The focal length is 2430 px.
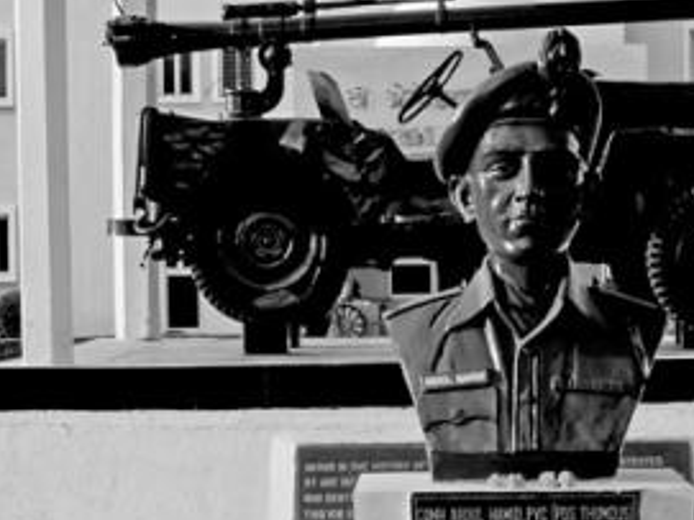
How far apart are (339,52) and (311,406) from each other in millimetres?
25213

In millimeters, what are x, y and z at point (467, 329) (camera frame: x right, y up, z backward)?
(428, -246, -8620)

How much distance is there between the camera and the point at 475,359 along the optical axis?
8.57 m

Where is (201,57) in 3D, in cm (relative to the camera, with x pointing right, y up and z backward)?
(-270, 376, -4524)

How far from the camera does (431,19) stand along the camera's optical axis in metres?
16.0

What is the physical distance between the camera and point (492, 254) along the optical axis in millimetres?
8579

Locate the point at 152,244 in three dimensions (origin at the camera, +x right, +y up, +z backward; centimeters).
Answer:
(-122, 10, -1540)

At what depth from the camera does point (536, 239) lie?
27.5 ft

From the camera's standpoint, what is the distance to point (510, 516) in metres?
8.14

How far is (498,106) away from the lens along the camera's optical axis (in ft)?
27.9

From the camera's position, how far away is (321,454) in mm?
13155

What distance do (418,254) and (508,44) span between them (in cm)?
2436

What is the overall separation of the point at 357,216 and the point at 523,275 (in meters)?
6.55

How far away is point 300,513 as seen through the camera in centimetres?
1304

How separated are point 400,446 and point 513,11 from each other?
404 cm

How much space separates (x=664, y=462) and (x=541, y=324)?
477 cm

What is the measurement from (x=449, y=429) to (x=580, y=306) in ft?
2.08

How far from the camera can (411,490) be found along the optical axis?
26.8ft
